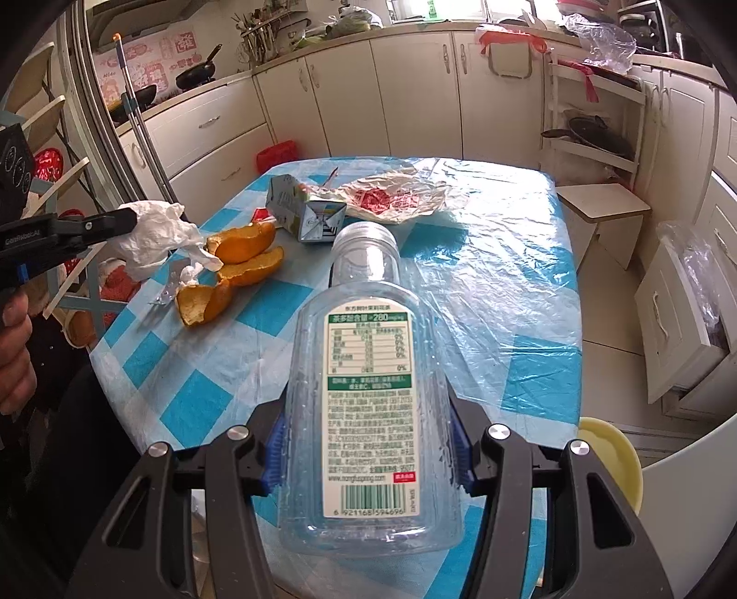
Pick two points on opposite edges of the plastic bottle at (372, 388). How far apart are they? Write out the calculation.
Physical size ~ 5.3 cm
Opposite edges: (286, 398), (445, 381)
Apparent size = sqrt((445 - 286)**2 + (398 - 381)**2) = 160 px
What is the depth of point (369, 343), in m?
0.094
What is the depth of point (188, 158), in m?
1.027
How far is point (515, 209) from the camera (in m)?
0.270
